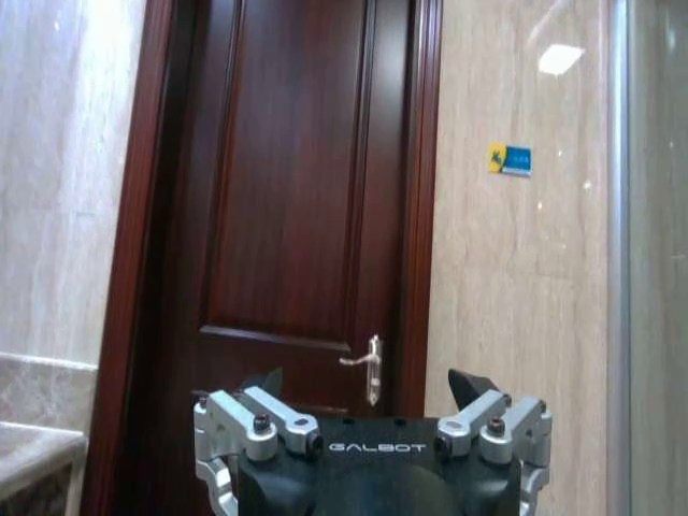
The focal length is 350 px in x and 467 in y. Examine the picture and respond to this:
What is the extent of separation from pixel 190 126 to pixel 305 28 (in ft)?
1.354

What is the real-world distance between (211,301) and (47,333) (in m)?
0.381

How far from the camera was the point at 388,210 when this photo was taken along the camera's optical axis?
1027 mm

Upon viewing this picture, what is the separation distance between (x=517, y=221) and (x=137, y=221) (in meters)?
1.009

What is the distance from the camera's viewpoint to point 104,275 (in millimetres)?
887

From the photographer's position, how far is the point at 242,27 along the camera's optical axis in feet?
3.490

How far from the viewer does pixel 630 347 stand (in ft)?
2.920

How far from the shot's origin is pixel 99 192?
0.907 m

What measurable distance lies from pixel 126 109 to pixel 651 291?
140.4 cm

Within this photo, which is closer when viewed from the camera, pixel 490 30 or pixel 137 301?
pixel 137 301

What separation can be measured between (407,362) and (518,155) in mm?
541

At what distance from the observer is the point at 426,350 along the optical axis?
892 millimetres

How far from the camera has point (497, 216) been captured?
96.1 cm

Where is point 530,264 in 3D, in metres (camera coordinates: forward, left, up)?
(0.952, -0.508, -0.005)

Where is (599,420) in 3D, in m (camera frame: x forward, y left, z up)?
(0.911, -0.671, -0.314)

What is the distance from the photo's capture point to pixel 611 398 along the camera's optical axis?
2.951ft

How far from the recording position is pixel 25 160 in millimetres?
905

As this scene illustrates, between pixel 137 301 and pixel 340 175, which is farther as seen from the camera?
pixel 340 175

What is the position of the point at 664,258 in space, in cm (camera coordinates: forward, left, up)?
(85.0, -78.9, 0.7)

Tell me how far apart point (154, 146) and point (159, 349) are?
411 mm
